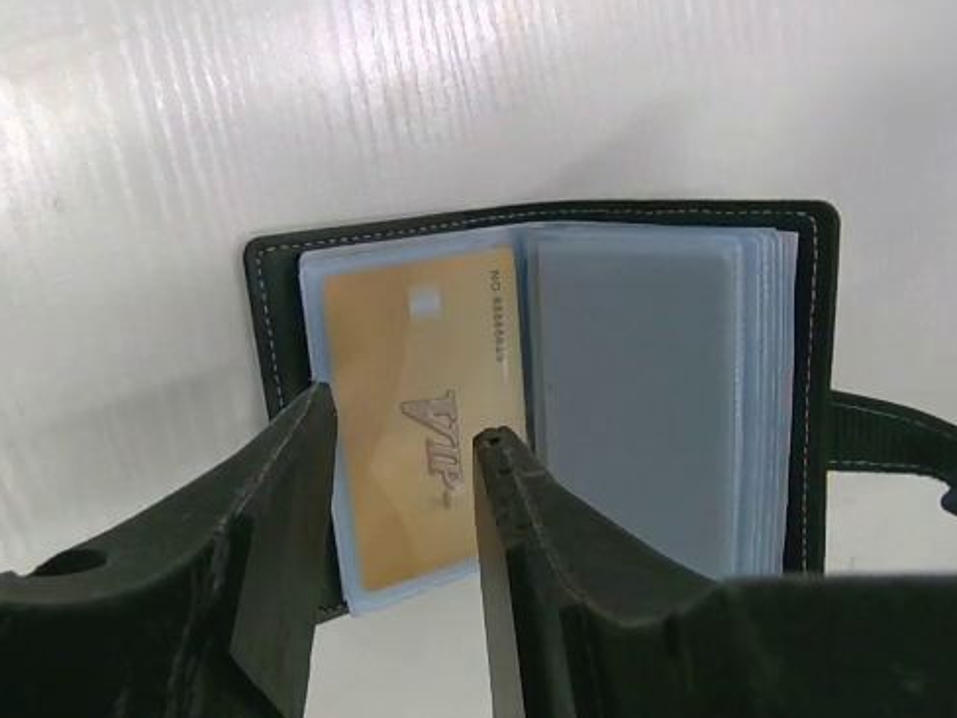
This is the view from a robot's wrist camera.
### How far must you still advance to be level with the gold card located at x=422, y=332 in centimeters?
4.7 cm.

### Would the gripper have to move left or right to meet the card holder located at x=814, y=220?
Right.

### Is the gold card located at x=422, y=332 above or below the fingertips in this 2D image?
Above.

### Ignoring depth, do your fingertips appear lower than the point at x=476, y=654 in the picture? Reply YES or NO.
NO.

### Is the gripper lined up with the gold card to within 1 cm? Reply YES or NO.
NO.

